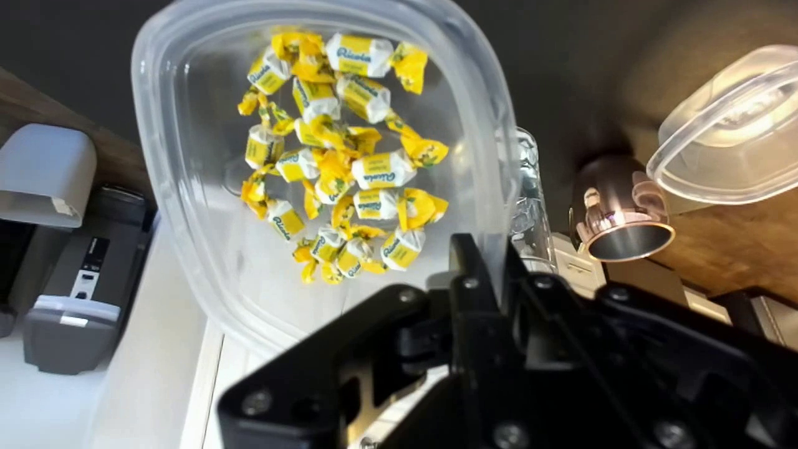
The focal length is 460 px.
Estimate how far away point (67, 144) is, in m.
1.648
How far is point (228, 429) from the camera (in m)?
0.078
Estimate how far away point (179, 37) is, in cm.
18.8
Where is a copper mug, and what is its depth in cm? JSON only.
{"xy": [623, 211], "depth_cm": 47.5}
